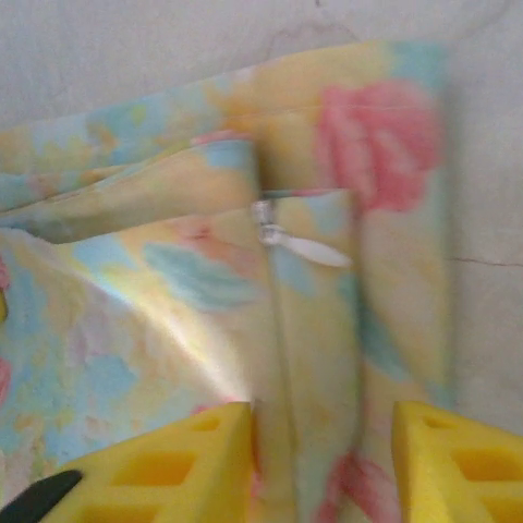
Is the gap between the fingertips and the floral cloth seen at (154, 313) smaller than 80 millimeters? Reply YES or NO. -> YES
